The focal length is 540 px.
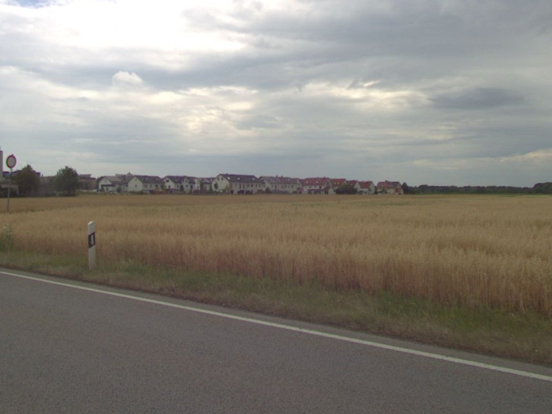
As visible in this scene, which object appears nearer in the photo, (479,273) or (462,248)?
(479,273)

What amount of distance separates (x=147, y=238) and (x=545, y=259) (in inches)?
288

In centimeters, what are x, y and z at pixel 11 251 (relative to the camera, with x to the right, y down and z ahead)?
(-409, 67, 804)

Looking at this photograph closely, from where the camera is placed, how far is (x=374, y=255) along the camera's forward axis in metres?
8.10

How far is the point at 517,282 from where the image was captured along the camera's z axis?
23.5 ft

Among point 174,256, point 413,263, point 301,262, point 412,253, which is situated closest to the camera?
point 413,263

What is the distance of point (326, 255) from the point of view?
889cm

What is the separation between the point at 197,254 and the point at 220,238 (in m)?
1.45

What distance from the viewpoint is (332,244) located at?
1021cm

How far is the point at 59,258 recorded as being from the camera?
1104 cm

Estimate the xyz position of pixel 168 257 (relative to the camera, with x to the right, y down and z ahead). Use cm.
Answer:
(-212, 97, 1056)

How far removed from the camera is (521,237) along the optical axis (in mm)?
10392

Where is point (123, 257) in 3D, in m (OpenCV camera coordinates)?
(-3.07, 1.00, 10.71)

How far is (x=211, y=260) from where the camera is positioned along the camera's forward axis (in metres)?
9.77

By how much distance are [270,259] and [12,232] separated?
4321 millimetres

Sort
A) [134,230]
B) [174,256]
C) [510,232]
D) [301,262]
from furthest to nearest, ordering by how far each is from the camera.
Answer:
[134,230] → [510,232] → [174,256] → [301,262]

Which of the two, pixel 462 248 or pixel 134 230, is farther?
pixel 134 230

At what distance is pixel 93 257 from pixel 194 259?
8.64 ft

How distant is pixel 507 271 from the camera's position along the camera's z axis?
717cm

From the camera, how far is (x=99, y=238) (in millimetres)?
12153

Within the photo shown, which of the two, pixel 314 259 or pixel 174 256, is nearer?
pixel 314 259

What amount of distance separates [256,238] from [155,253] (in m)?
2.10

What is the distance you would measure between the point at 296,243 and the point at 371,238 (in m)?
1.37
